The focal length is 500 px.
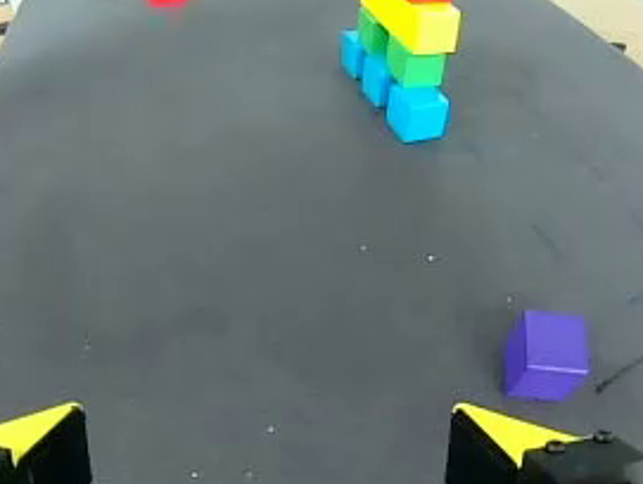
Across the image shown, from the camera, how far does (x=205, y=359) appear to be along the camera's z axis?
0.224 meters

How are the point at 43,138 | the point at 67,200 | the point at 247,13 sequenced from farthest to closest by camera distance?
the point at 247,13, the point at 43,138, the point at 67,200

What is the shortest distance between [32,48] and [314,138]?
360 mm

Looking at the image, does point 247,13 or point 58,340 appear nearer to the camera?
point 58,340

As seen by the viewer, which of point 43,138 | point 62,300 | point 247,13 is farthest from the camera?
point 247,13

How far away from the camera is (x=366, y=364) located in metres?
0.225

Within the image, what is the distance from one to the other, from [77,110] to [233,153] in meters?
0.154

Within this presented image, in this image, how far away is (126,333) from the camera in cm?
23.2

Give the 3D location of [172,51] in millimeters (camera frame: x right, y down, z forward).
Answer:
(-136, -177, 425)

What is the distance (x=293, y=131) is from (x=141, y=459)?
23.3 centimetres

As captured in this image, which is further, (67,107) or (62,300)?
(67,107)

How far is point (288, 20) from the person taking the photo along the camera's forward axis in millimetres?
464

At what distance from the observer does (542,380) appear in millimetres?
196

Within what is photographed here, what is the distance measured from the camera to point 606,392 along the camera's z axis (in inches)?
8.25

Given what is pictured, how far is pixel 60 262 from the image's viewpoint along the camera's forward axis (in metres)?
0.261

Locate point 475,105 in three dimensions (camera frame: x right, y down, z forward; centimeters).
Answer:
(12.0, -10.5, 36.6)

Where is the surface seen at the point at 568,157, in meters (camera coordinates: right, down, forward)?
(0.179, -0.060, 0.328)

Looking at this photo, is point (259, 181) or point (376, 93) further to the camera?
point (376, 93)

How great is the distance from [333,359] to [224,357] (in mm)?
50

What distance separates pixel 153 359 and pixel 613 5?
3.325m

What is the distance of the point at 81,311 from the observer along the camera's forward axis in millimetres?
239

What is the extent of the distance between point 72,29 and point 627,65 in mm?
608

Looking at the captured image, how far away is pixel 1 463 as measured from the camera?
0.201 ft
